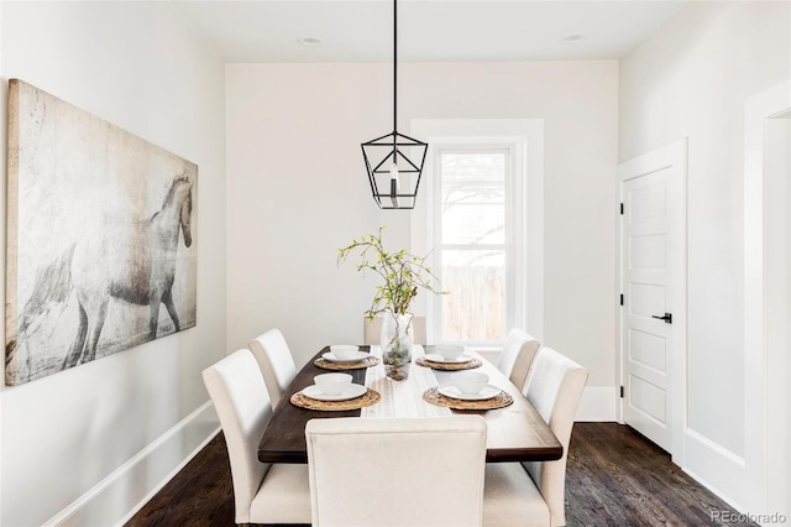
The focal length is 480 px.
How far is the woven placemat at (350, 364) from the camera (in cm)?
252.9
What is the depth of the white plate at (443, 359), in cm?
259.5
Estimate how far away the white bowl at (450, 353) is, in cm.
265.4
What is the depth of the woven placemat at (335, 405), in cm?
183.7
